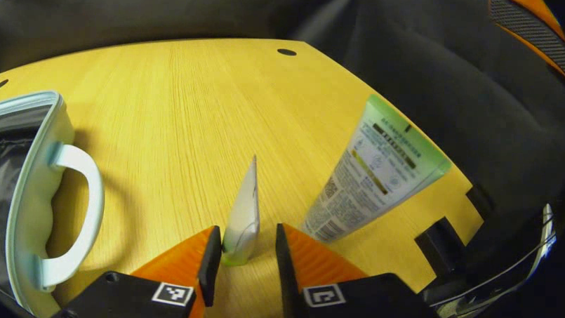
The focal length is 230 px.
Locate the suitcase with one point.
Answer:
(14,196)

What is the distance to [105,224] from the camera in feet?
0.493

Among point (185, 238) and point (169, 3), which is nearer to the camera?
point (185, 238)

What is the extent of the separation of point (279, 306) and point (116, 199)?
18.3cm

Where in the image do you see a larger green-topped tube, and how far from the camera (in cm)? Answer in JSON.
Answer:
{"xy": [375, 171], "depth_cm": 11.6}

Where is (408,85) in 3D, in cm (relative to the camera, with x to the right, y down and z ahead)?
(40.0, -24.2, 58.2)

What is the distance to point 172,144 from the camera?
0.766 ft

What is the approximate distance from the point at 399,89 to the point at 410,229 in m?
0.561

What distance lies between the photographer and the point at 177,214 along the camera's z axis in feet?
0.599

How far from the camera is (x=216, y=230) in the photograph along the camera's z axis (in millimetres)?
136

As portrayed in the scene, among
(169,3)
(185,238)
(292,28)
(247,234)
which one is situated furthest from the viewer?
(292,28)

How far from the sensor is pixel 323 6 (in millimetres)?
562

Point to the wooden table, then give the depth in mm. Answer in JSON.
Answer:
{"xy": [197, 106], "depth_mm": 295}

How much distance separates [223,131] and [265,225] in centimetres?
14.2

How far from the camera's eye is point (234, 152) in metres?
0.249

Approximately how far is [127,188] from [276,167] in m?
0.161

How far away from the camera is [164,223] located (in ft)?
0.568

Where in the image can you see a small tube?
(244,217)

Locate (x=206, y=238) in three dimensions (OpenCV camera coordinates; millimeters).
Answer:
(-44, 55, 122)

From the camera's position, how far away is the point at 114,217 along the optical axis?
0.522 ft
